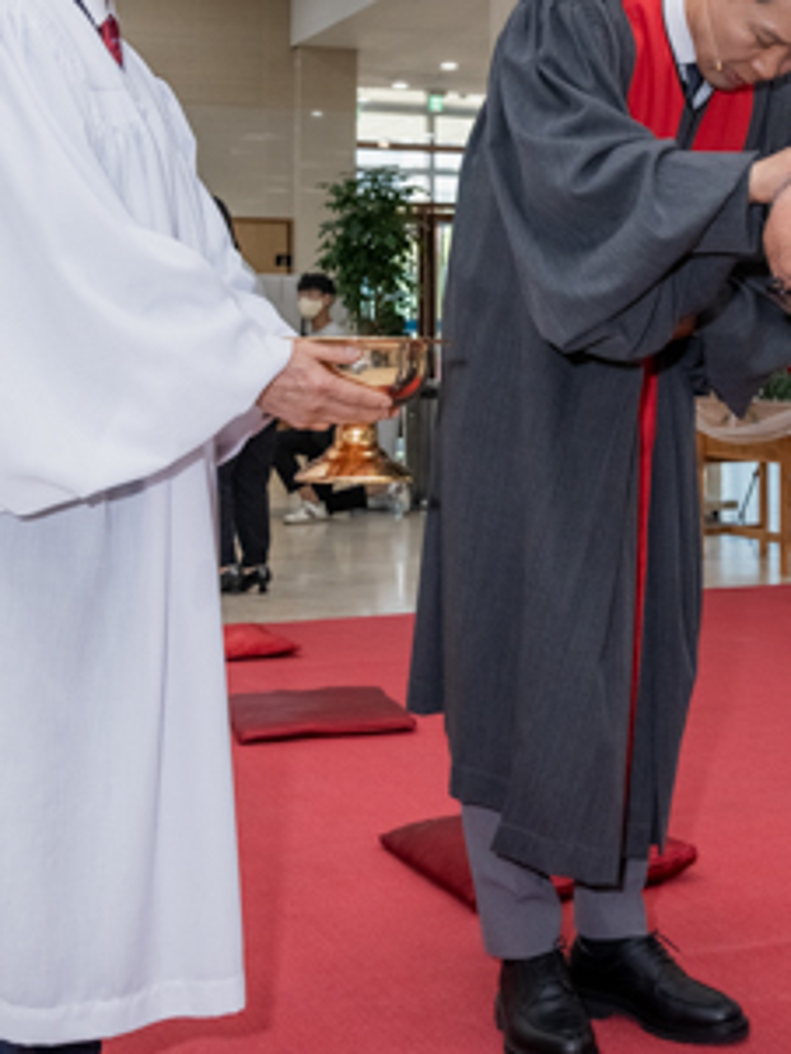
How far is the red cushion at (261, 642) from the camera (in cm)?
586.7
